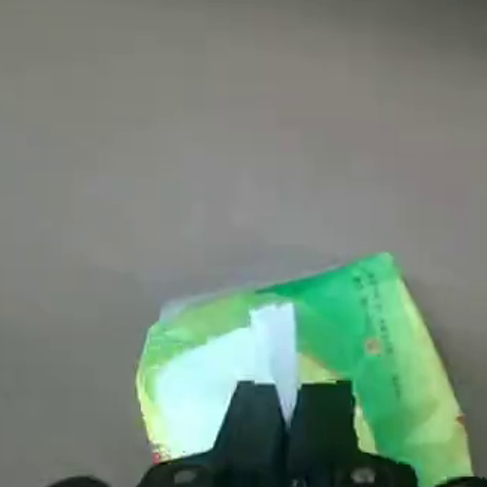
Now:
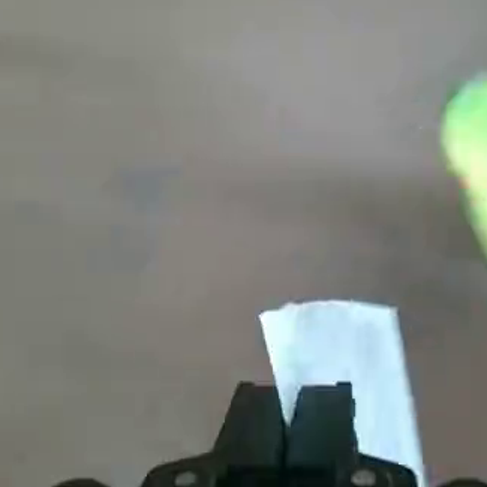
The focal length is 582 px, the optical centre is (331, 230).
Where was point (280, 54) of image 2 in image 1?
out of view
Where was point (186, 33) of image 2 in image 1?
out of view
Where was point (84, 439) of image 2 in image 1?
out of view
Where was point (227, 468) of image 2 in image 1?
on the gripper
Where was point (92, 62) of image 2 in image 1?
out of view
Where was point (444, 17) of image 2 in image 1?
[193, 199]
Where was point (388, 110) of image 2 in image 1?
[99, 322]
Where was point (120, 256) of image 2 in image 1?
out of view
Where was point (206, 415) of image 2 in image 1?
out of view
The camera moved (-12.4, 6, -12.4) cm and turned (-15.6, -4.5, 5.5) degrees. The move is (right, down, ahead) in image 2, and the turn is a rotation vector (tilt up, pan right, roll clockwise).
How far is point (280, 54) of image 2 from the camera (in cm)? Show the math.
In image 1: out of view, so can't triangulate
Depth ~ 40.2 cm
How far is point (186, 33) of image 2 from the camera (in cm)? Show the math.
In image 1: out of view, so can't triangulate
Depth ~ 40.8 cm
